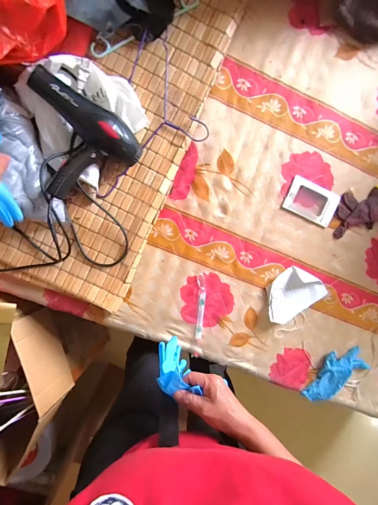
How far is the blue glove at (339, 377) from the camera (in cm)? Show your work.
Edge pixels: (302, 395), (359, 349)
Actual span ~ 20.7 cm
Apparent span = sqrt((359 - 302)**2 + (395 - 349)**2) = 73 px
Focal length ~ 260 px
Depth = focal length * actual span / apparent span = 260 * 20.7 / 73 = 73.7 cm
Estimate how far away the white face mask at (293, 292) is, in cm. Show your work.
Edge pixels: (269, 320), (323, 283)
Actual span ~ 17.4 cm
Apparent span = sqrt((323 - 269)**2 + (320 - 283)**2) = 65 px
Depth = focal length * actual span / apparent span = 260 * 17.4 / 65 = 69.6 cm
